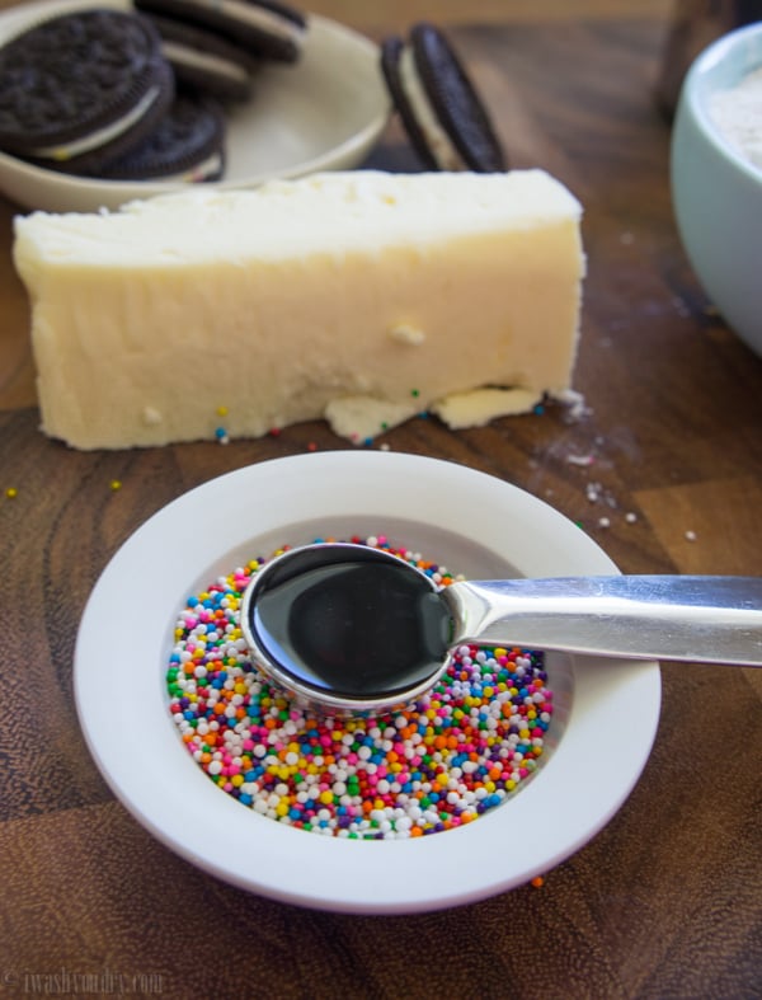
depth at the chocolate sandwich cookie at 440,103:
389 mm
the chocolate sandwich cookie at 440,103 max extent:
40 mm
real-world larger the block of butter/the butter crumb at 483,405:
The block of butter
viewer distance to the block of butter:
330 mm
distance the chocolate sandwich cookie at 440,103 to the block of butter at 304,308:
89 mm
